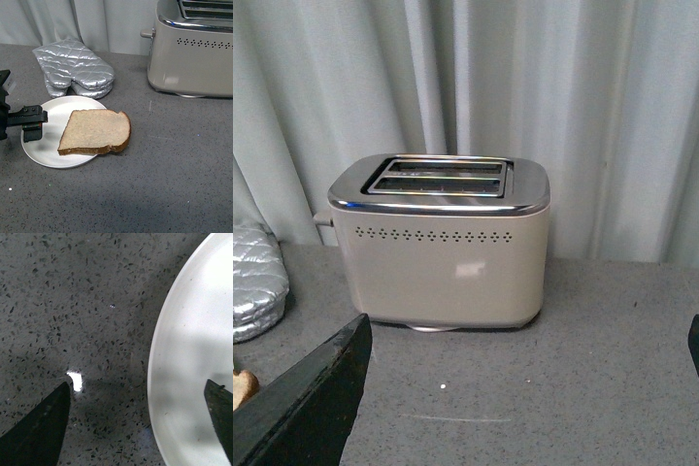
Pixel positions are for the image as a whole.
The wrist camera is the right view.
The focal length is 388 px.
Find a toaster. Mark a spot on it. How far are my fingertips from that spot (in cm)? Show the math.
Where the fingertips would meet: at (521, 324), depth: about 10.0 cm
Toaster: at (442, 243), depth: about 41.4 cm
Ahead = object depth - fingertip depth = 41.4 - 10.0 = 31.4 cm
Right of the fingertips: about -6.0 cm
Down from the fingertips: about -1.7 cm
Total distance = sqrt(ahead^2 + right^2 + down^2) = sqrt(31.4^2 + (-6.0)^2 + (-1.7)^2) = 32.0 cm
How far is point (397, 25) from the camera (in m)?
0.512
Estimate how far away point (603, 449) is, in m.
0.360
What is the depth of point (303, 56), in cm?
53.3
